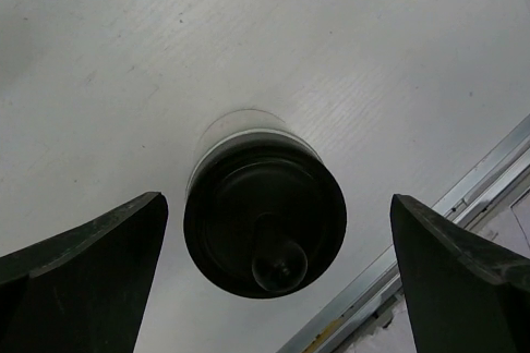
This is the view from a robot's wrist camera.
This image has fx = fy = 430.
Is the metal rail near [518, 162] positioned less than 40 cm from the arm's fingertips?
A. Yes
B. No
A.
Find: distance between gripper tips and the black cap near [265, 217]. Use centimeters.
0.7 cm
